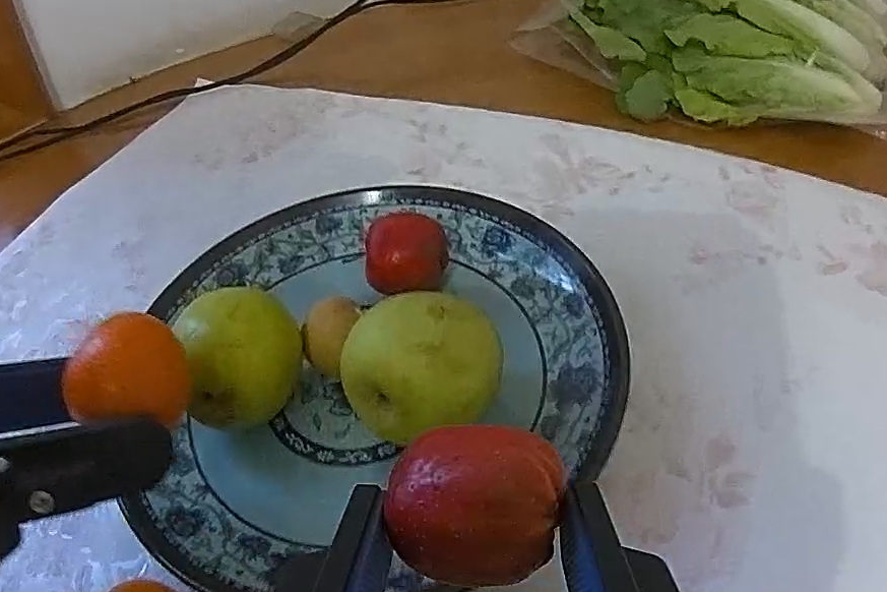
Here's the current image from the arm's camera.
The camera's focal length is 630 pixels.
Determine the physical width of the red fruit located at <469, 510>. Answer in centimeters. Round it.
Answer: 3 centimeters
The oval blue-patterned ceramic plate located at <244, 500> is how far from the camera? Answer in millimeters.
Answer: 178 millimeters
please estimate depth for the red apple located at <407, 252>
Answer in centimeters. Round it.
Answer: 21 centimeters
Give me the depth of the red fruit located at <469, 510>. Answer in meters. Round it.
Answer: 0.10 meters
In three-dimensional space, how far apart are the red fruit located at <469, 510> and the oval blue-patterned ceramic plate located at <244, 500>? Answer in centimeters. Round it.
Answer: 10 centimeters
